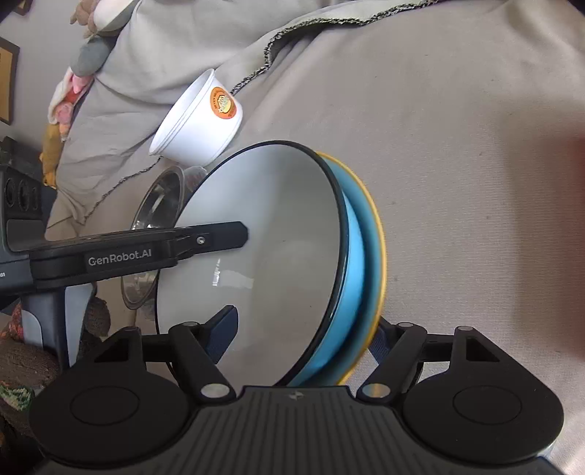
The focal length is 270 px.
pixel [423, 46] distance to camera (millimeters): 198
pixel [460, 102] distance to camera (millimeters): 162
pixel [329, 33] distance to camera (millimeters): 290
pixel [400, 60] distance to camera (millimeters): 210
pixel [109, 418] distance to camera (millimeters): 39
